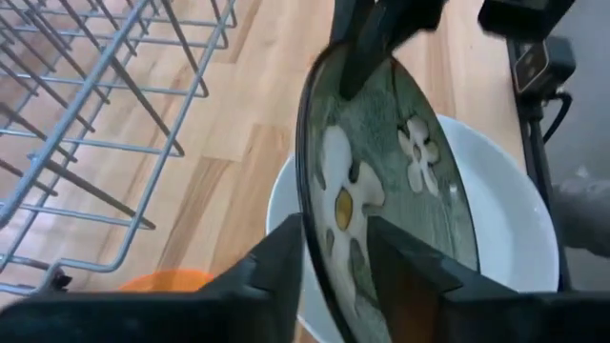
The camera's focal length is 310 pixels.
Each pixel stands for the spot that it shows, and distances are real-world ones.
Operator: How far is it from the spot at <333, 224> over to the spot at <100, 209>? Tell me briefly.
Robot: Roughly 0.252 metres in a straight line.
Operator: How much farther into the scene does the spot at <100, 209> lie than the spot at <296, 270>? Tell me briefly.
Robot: That's about 0.200 metres.
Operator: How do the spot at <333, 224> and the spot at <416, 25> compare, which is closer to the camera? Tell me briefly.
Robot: The spot at <333, 224>, it seems.
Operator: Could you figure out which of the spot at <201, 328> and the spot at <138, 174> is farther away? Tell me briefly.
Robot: The spot at <138, 174> sits farther back.
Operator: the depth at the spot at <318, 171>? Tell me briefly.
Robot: 0.134 metres.
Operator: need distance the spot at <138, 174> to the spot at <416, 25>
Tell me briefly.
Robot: My estimate is 0.272 metres.
